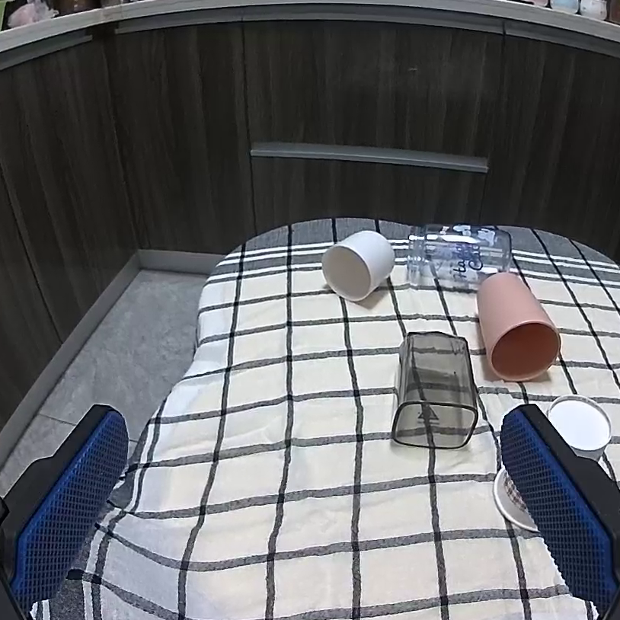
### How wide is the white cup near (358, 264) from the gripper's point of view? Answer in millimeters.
86 millimeters

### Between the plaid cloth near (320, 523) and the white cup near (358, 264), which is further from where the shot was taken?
the white cup

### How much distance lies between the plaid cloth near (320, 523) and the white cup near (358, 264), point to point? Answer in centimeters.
28.2 centimeters

